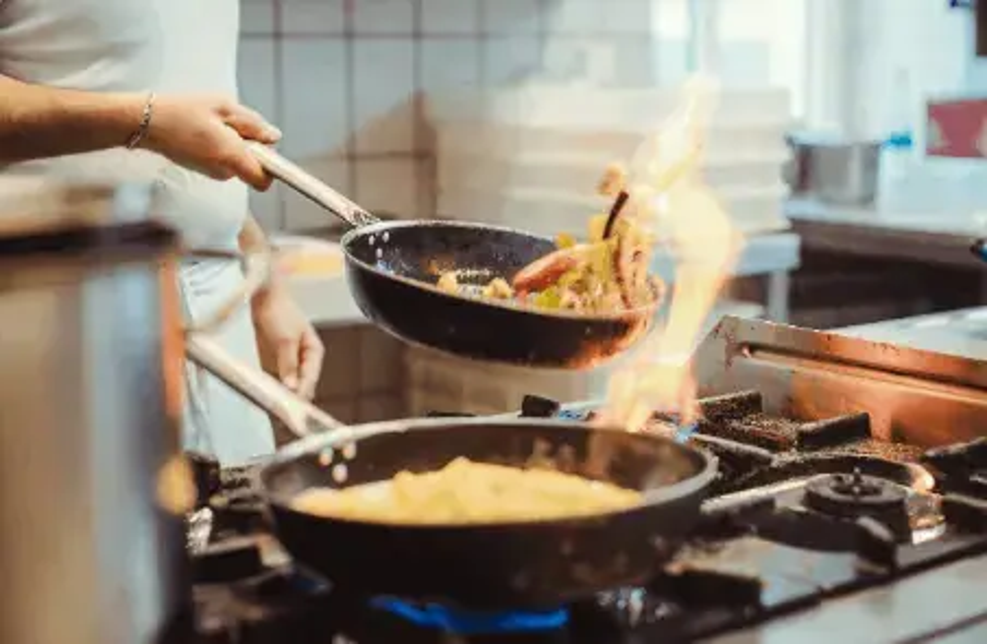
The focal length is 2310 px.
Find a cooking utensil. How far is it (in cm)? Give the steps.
Position in the image: (479, 544)
Opposite edges: (260, 474), (688, 531)
Apparent span = sqrt((688 - 260)^2 + (531 - 474)^2) = 432 px
Physical span: about 27.5 cm
Depth = focal length * physical span / apparent span = 2310 * 27.5 / 432 = 147.0 cm
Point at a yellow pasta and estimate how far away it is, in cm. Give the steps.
Position in the image: (468, 498)
Opposite edges: (293, 503), (638, 494)
Apparent span = sqrt((638 - 293)^2 + (503 - 494)^2) = 345 px
Physical span: about 23.2 cm
Depth = focal length * physical span / apparent span = 2310 * 23.2 / 345 = 155.3 cm
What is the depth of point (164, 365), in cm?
144.6
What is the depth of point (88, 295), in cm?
139.3
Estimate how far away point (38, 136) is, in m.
2.16
